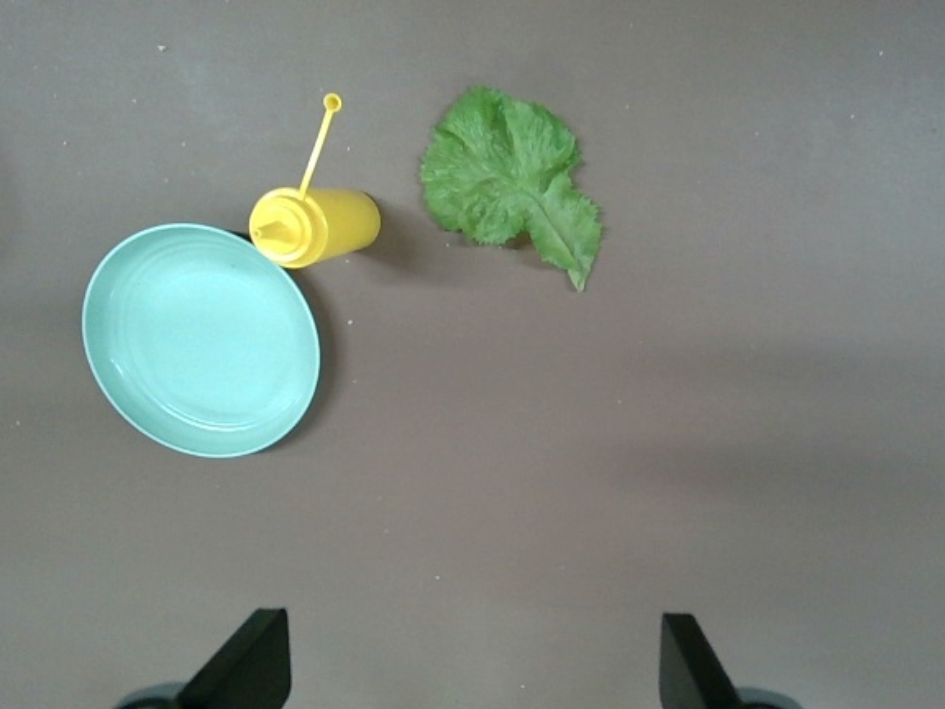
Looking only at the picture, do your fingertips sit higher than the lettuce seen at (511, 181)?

no

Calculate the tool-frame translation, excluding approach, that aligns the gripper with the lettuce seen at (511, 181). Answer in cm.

right: 0.5 centimeters and up: 18.8 centimeters

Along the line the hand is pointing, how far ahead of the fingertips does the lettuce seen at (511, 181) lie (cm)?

35.7 centimeters

